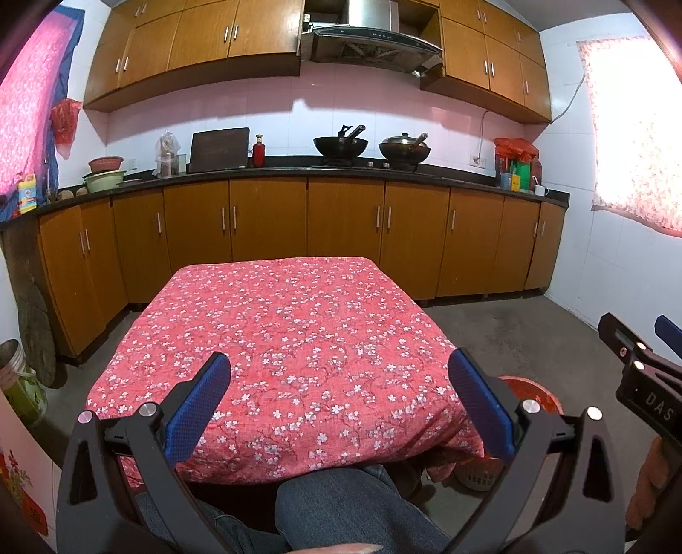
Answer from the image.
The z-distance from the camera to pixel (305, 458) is 0.223 meters.
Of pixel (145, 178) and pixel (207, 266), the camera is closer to pixel (207, 266).
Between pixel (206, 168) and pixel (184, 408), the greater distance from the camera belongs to pixel (206, 168).
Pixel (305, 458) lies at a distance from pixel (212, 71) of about 1.902 meters.
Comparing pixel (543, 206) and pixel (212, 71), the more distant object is pixel (543, 206).
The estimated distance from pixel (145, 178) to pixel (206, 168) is 0.557 meters.
